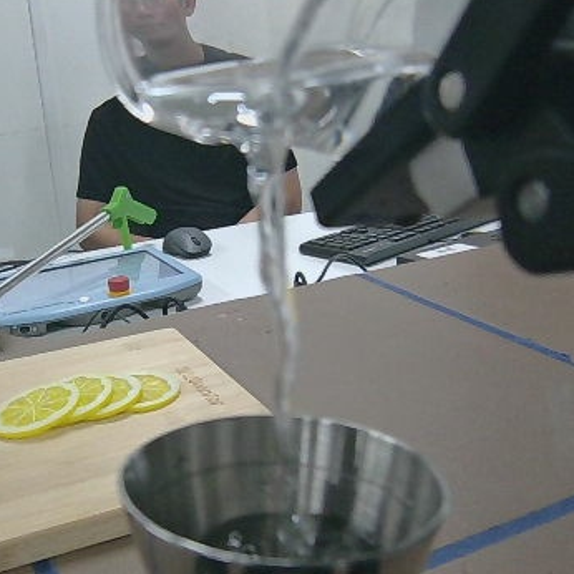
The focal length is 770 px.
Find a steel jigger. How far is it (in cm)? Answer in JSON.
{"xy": [282, 573], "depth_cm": 9.4}
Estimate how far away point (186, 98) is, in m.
0.117
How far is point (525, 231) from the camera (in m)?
0.087
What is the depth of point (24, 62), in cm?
241.6
